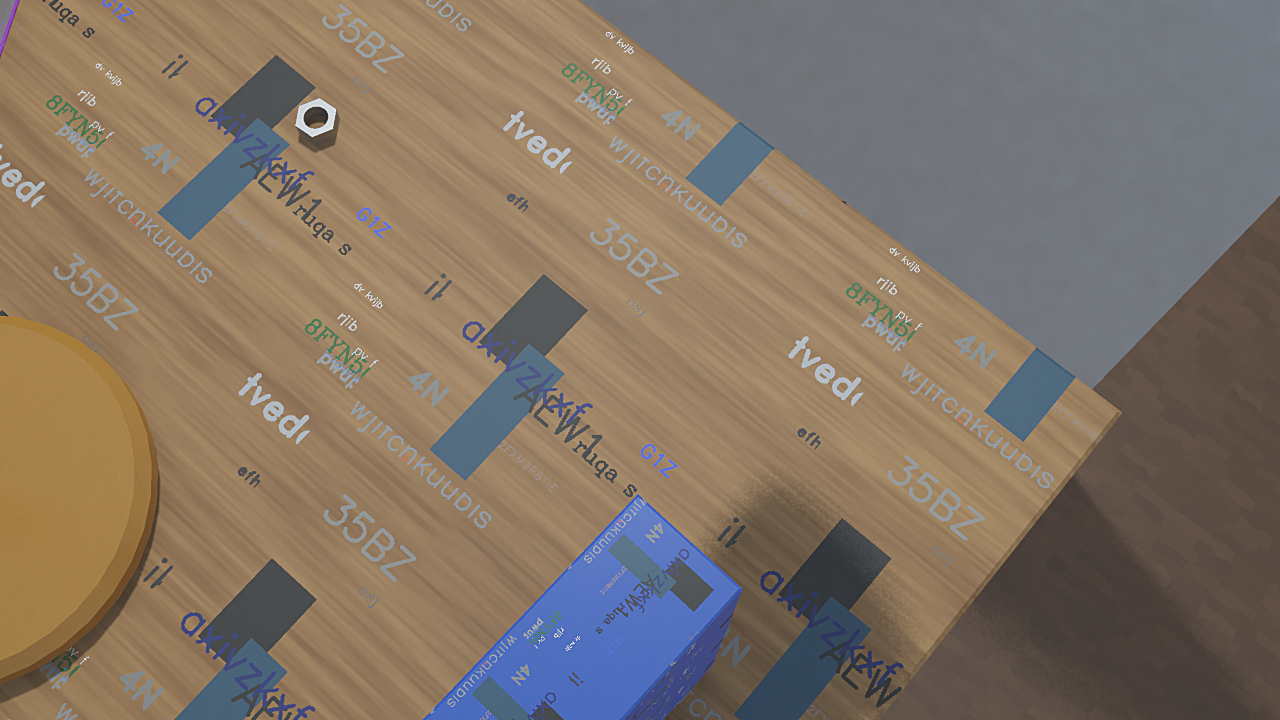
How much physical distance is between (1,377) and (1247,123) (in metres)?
0.707

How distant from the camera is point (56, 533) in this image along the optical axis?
0.560 metres

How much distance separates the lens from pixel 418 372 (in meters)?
0.600

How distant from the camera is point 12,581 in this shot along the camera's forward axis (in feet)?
1.817

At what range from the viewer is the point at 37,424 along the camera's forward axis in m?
0.573

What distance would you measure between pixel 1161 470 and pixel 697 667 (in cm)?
112.2

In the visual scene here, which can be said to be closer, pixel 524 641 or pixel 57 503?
pixel 524 641

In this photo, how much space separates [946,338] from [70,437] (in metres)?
0.351

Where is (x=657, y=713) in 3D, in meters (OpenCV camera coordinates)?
(0.006, 0.119, 0.495)

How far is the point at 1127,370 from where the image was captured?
1527 millimetres

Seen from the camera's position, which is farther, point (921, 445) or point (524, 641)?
point (921, 445)

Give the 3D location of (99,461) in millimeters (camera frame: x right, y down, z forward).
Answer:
(-209, 39, 569)

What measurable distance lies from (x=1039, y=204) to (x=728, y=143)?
55.9cm

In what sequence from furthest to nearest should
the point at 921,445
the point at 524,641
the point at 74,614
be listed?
the point at 921,445 > the point at 74,614 > the point at 524,641

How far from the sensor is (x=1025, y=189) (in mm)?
1122

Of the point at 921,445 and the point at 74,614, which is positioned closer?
the point at 74,614

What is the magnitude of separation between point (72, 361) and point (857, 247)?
0.321 metres

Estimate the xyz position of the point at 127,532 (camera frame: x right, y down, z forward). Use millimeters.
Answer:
(-195, 66, 561)

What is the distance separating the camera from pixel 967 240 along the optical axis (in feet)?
4.095

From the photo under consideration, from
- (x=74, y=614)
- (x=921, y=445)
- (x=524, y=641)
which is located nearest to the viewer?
(x=524, y=641)

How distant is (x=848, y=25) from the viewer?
111.9 centimetres

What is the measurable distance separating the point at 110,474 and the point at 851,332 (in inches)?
11.76

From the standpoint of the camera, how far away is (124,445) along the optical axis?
571mm
